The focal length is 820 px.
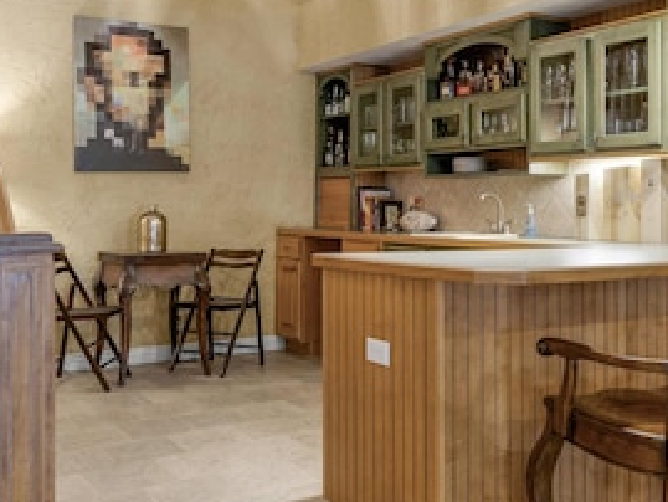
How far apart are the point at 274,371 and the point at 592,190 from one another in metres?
2.52

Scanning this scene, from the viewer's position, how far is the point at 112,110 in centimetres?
596

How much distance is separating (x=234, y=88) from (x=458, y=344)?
14.6 ft

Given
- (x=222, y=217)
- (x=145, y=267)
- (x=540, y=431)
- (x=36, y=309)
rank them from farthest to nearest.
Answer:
(x=222, y=217) > (x=145, y=267) > (x=540, y=431) > (x=36, y=309)

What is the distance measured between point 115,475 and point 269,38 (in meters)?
3.99

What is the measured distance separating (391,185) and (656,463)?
4.72m

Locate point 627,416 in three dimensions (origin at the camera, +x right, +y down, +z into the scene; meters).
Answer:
(0.78, 0.43, 2.22)

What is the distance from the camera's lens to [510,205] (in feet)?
18.4

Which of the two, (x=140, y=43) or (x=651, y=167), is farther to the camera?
(x=140, y=43)

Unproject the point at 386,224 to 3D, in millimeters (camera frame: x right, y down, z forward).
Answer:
(414, -218, 6433)

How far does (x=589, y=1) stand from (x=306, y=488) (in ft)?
9.66

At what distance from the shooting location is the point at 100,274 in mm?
5800

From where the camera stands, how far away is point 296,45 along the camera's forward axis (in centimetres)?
673

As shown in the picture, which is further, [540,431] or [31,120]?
[31,120]

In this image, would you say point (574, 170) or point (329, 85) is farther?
point (329, 85)

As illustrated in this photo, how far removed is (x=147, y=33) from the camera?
6.03 meters

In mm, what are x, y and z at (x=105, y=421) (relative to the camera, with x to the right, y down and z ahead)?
(-1206, 886, 4544)

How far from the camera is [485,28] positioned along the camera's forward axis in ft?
16.8

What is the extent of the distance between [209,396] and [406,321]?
2.84 metres

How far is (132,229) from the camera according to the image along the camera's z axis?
241 inches

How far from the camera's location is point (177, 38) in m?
6.14

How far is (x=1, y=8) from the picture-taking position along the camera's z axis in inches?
217

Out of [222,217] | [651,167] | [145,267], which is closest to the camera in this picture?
[651,167]
